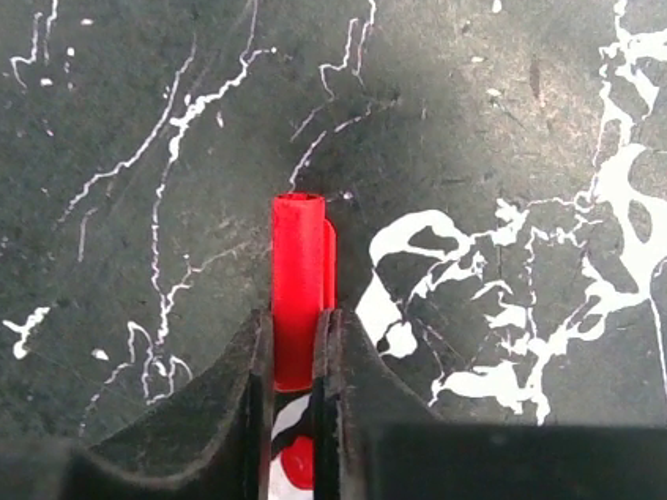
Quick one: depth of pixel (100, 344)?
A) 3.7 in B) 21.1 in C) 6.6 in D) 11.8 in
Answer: C)
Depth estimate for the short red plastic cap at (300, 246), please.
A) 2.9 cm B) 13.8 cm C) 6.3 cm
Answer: B)
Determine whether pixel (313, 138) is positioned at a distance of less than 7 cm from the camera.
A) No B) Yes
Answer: A)
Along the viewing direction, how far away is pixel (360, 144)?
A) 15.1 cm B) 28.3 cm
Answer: A)
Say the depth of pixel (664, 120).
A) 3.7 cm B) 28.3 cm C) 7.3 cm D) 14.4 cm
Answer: D)
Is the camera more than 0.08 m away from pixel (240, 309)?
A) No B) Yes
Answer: B)
